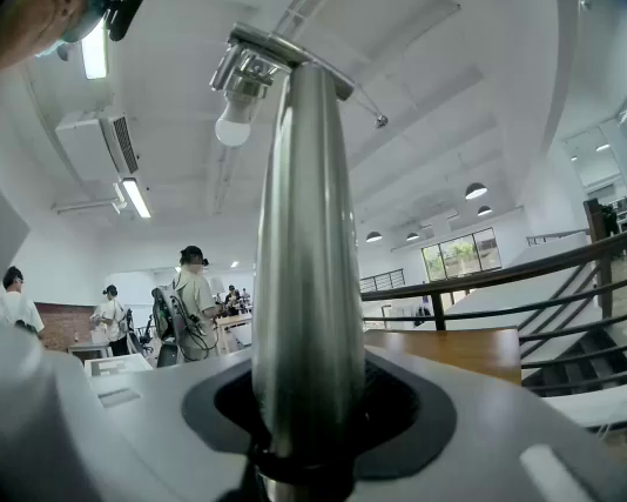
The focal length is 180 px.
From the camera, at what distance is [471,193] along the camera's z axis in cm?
281.6

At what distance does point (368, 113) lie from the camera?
8.332 ft

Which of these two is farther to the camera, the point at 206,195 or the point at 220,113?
the point at 206,195

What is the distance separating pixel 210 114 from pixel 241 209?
2.872 metres

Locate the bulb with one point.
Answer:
(233, 125)

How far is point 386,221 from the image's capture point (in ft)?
20.334

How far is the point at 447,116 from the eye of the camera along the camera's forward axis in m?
2.368

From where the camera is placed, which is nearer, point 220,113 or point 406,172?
point 220,113

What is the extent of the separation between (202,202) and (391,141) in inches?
167.70

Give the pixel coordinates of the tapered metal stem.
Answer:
[307,255]

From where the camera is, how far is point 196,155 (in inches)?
95.18

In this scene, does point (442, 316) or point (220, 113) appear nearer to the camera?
point (442, 316)

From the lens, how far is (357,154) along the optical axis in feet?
11.760

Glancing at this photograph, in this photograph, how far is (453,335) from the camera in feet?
2.346

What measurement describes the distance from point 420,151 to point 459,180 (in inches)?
84.61

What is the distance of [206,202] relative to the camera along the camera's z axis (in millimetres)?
3691

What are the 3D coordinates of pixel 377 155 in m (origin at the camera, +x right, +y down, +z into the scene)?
(1.379, -2.116, 3.534)

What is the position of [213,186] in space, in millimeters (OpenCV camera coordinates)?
(-1954, -1266, 3155)

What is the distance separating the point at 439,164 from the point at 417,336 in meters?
4.687
